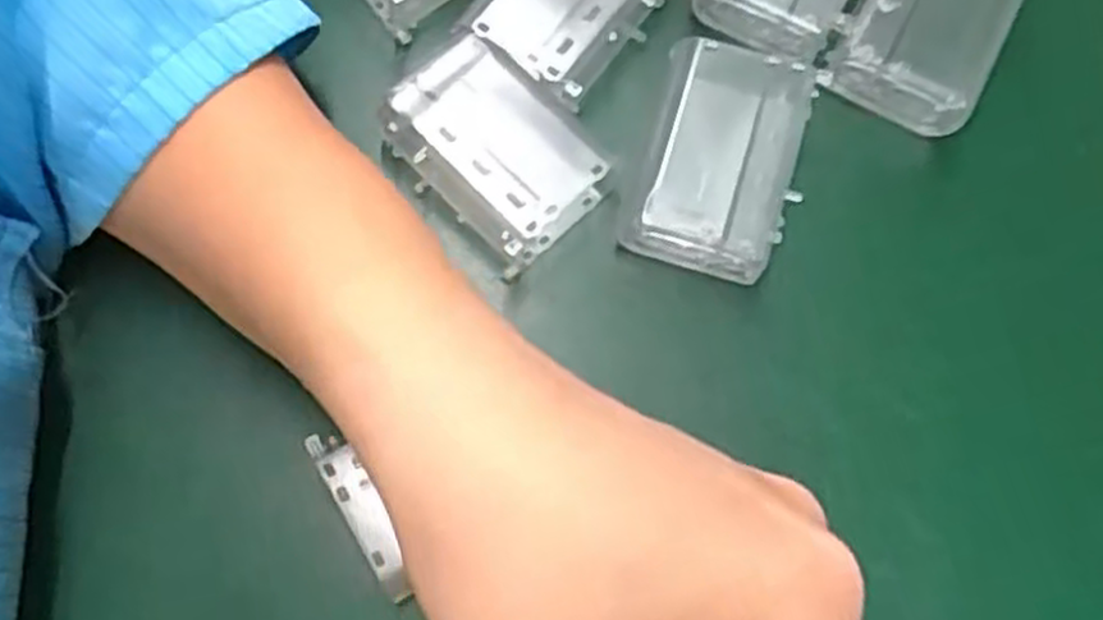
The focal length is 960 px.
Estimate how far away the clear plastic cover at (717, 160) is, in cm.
25.6
